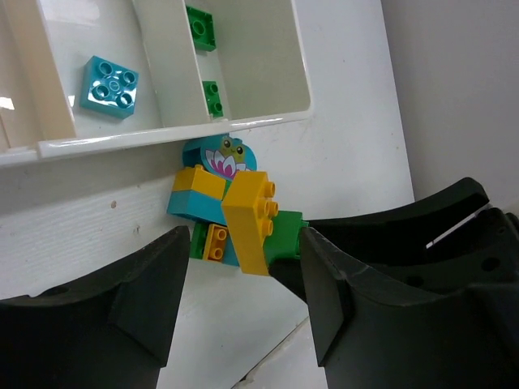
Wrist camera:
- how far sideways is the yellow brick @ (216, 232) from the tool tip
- 0.031 meters to the left
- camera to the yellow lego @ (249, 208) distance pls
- 0.171 meters
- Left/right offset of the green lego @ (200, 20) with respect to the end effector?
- 0.049 meters to the left
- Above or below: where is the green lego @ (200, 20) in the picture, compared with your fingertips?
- above
